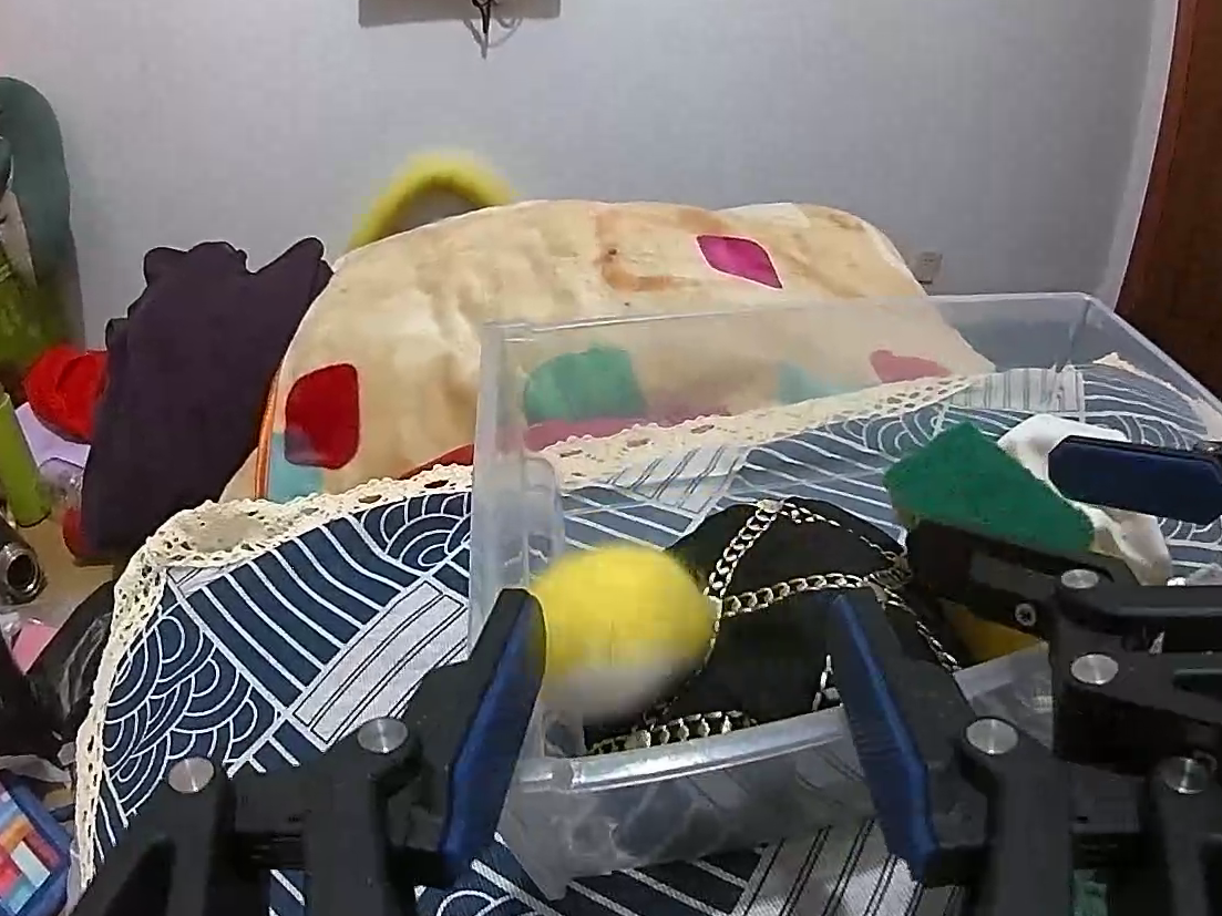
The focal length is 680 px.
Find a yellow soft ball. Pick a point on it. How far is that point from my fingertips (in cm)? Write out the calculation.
Where the fingertips would meet: pixel (688, 612), depth ≈ 13.1 cm
Yellow soft ball: pixel (630, 619), depth ≈ 14.3 cm
Ahead = object depth − fingertip depth = 14.3 − 13.1 = 1.2 cm
Right of the fingertips ≈ -1.2 cm
Down from the fingertips ≈ 0.5 cm
Distance = √(ahead² + right² + down²) = √(1.2² + (-1.2)² + 0.5²) = 1.8 cm
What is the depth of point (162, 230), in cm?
113.4
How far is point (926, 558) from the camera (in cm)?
14.3
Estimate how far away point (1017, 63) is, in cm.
156.7
